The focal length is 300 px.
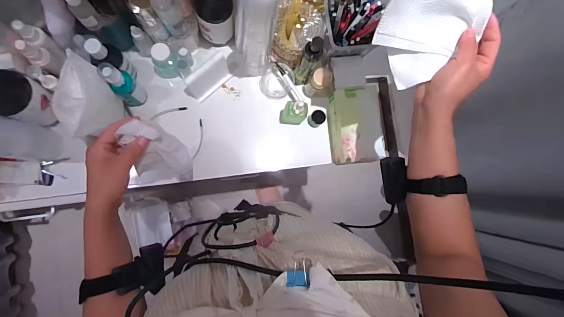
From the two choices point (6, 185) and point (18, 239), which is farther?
point (18, 239)

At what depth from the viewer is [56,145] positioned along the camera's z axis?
22.55 inches

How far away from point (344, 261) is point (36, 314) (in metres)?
1.563

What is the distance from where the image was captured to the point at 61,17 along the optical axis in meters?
0.510

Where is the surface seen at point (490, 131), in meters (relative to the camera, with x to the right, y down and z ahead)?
(0.661, -0.086, 0.952)

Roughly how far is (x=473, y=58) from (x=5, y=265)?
1.654m

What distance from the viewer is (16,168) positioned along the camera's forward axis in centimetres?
55.5

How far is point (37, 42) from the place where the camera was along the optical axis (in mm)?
514

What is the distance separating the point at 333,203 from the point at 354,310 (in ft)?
3.975

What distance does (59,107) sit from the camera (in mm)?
496

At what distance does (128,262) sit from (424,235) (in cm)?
41.1

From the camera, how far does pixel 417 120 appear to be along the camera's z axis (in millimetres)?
411

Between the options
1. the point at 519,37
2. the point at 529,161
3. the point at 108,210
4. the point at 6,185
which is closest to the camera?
the point at 108,210

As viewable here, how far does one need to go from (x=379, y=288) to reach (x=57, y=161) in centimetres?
61.1

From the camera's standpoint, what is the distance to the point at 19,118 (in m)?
0.491

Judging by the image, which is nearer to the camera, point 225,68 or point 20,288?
point 225,68

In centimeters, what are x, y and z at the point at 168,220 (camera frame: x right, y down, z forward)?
(-48.3, 26.6, 127.7)

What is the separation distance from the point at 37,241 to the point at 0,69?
116.5cm

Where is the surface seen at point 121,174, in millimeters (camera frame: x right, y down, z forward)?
(-221, 23, 413)

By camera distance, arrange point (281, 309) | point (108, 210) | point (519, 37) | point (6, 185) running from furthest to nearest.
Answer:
point (519, 37) → point (6, 185) → point (108, 210) → point (281, 309)

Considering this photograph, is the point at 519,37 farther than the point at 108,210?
Yes

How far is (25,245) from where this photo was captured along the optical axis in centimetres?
127.6

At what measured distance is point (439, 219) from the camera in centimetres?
40.0
